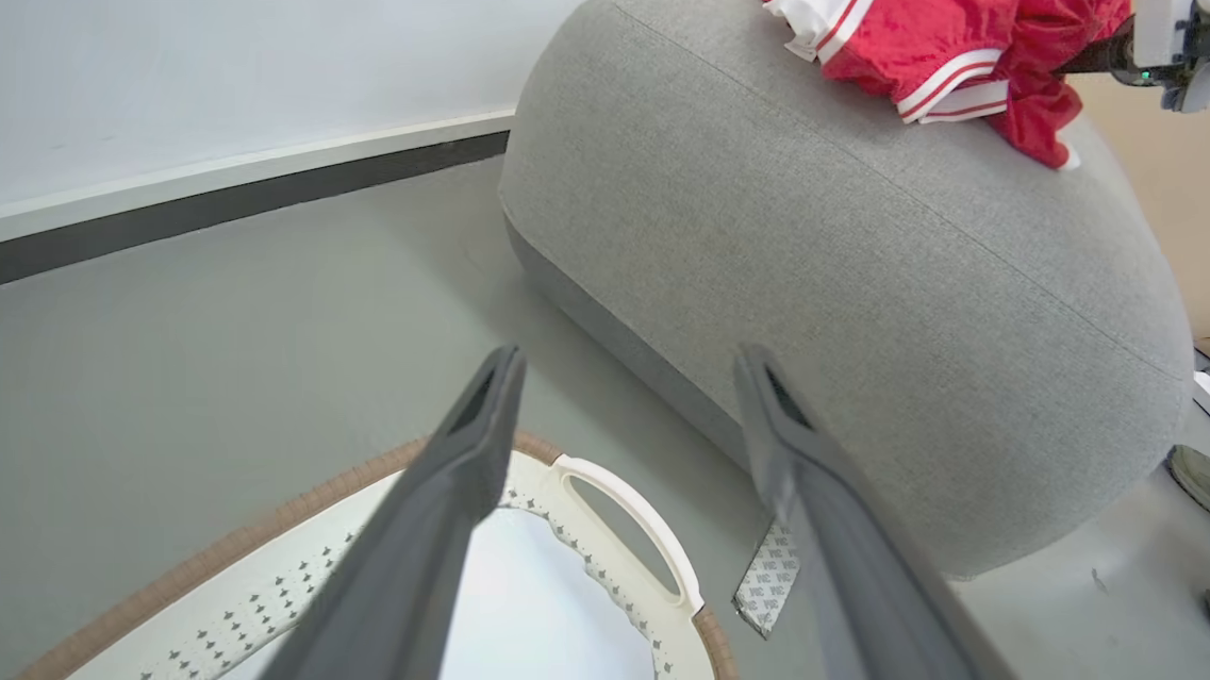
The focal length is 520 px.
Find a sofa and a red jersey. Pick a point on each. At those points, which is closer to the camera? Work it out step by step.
Sofa: at (839, 265), depth: about 34.9 cm
Red jersey: at (893, 11), depth: about 31.7 cm
Compare the depths: 31.7 < 34.9
Closer to the camera: red jersey
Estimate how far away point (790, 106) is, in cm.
36.0
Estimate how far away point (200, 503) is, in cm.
35.8
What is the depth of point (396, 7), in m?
0.529
